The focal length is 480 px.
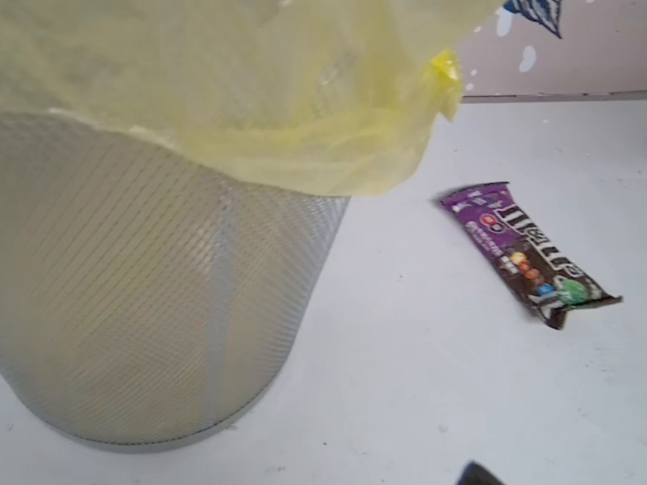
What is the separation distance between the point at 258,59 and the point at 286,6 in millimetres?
11

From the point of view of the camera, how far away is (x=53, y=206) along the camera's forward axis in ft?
0.365

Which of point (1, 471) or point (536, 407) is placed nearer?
point (1, 471)

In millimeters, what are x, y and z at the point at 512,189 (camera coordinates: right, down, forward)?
(160, -46, 483)

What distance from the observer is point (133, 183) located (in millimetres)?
112

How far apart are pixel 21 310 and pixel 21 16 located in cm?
11.2

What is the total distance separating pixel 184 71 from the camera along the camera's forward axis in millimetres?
87

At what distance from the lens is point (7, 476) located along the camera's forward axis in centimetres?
24.7

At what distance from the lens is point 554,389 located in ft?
1.185

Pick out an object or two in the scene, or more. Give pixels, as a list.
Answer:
- mesh bin (118, 312)

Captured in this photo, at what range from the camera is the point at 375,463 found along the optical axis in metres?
0.304

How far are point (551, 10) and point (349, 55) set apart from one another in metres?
0.548

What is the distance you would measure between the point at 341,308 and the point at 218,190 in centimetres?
25.0

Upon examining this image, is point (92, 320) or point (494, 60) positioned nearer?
point (92, 320)

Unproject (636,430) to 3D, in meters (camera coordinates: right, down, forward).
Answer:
(0.181, 0.105, 0.355)

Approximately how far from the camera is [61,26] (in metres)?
0.072

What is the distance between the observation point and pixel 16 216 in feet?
0.370

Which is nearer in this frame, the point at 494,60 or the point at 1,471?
the point at 1,471
